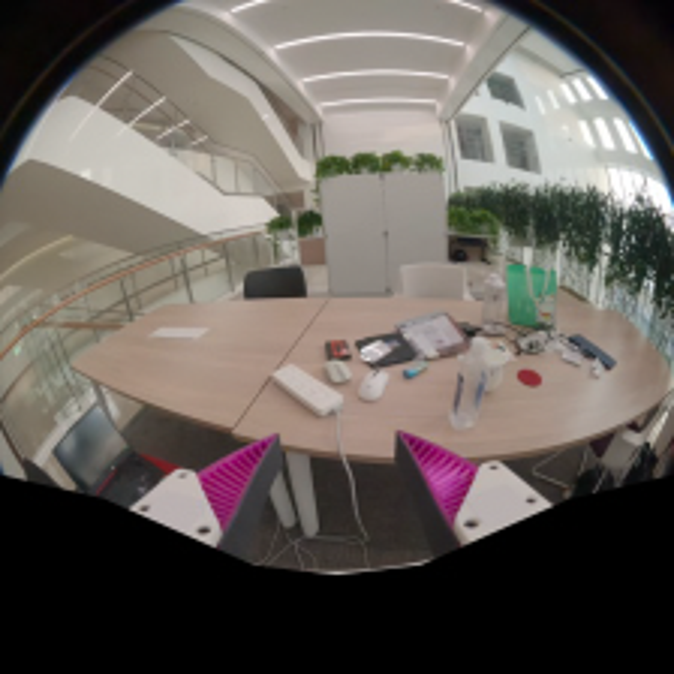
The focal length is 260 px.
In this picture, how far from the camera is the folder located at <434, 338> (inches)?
The camera is 35.1 in from the folder located at <434, 338>.
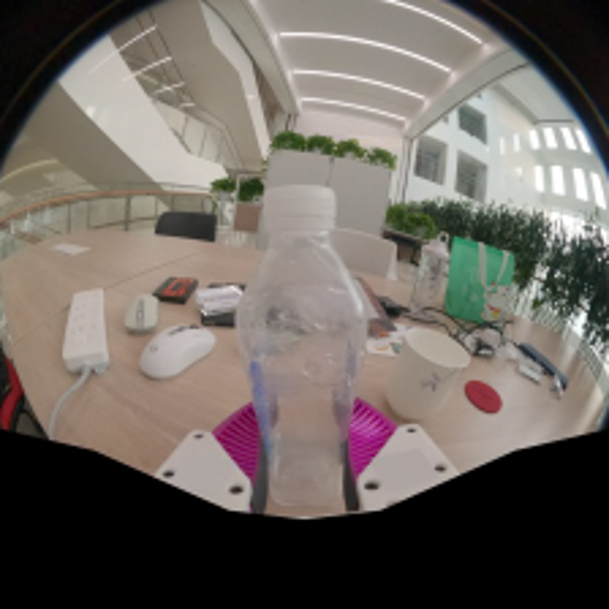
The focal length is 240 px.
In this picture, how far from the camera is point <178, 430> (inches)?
The camera is 7.2 in from point <178, 430>.
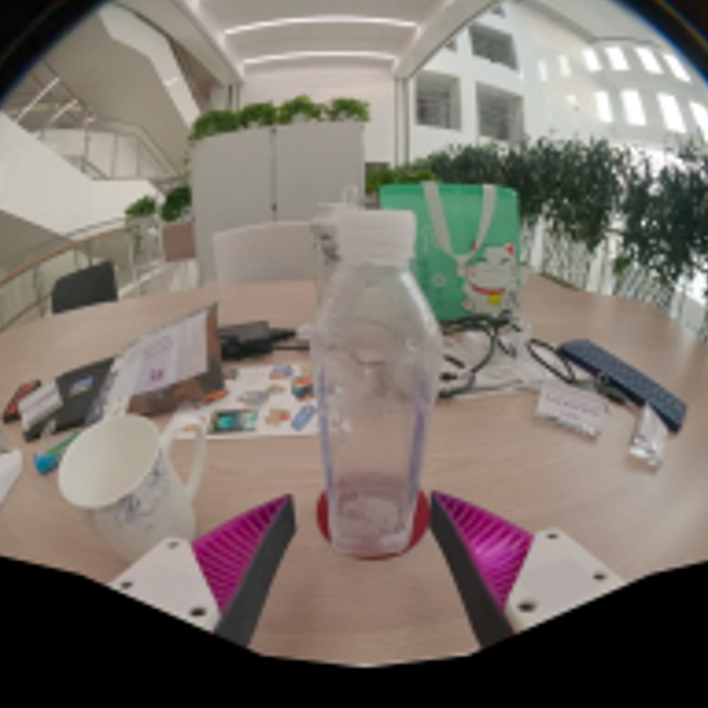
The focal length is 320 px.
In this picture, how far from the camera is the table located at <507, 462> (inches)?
The camera is 10.9 in from the table located at <507, 462>.
